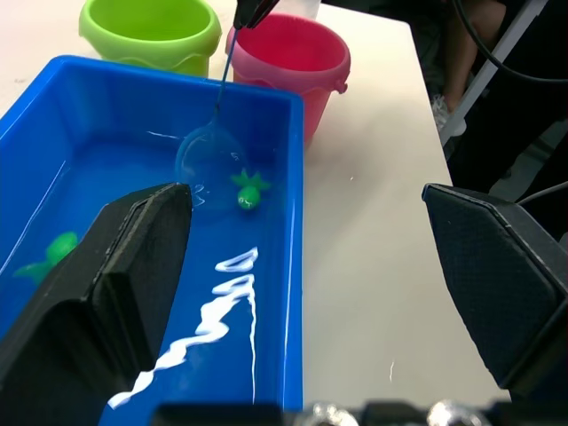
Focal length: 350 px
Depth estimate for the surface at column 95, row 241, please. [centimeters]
The image puts the surface at column 95, row 241 at a depth of 6.3 cm.
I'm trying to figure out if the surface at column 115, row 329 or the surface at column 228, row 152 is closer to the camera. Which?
Out of the surface at column 115, row 329 and the surface at column 228, row 152, closest to the camera is the surface at column 115, row 329.
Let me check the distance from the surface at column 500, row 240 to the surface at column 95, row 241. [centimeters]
The distance from the surface at column 500, row 240 to the surface at column 95, row 241 is 7.6 cm.
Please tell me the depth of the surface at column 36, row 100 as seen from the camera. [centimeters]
From the viewpoint of this photo, the surface at column 36, row 100 is 23.3 cm away.
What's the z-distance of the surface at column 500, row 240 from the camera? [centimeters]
The surface at column 500, row 240 has a depth from the camera of 6.7 cm.
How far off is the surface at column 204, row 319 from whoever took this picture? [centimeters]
Along the camera's viewing axis, the surface at column 204, row 319 is 21.8 cm out.
